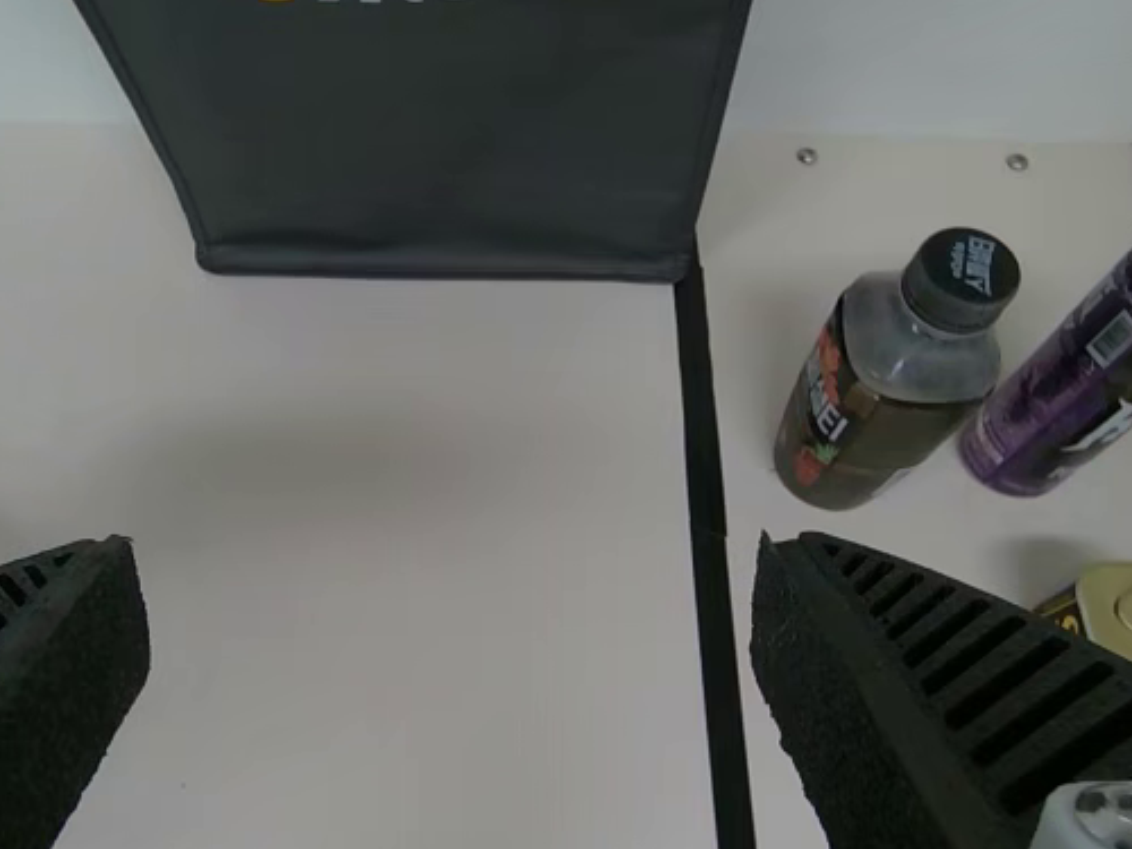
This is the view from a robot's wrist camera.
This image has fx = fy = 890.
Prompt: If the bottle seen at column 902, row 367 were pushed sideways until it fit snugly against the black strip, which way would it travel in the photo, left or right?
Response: left

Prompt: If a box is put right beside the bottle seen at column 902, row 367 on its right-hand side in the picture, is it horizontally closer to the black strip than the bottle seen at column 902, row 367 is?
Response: no

